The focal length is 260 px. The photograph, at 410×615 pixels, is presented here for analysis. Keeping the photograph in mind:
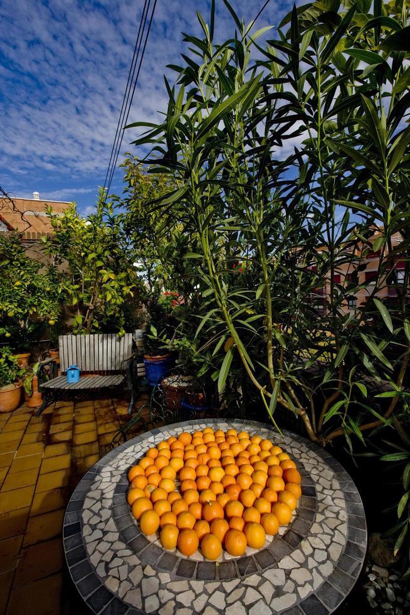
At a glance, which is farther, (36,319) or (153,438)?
(36,319)

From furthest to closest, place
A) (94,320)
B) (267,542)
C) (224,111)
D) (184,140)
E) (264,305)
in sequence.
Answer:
(94,320), (264,305), (184,140), (224,111), (267,542)

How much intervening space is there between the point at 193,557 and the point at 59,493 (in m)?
1.60

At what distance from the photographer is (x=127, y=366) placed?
3381 millimetres

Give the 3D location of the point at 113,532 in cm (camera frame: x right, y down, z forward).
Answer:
(-27, 66, 77)

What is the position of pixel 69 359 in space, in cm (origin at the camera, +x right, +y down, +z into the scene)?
(-172, 66, 336)

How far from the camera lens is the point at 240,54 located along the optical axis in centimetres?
111

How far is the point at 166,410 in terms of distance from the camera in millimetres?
2586

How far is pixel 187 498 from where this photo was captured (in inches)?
34.6

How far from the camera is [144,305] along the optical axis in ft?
13.7

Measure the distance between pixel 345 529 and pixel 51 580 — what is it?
4.72ft

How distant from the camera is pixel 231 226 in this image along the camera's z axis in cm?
116

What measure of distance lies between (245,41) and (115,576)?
6.22 feet

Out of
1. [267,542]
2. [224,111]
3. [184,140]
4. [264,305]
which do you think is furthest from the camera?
[264,305]

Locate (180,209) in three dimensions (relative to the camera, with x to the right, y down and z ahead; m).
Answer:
(-0.11, -0.46, 1.24)

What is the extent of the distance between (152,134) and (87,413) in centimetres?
291

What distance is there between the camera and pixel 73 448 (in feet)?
7.61

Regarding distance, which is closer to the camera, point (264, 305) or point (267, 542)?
point (267, 542)

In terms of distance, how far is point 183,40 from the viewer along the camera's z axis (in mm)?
1120

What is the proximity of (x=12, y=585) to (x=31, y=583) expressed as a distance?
0.09m

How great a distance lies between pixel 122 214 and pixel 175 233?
1.09 m

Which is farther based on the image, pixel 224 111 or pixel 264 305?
pixel 264 305

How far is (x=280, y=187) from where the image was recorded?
140cm
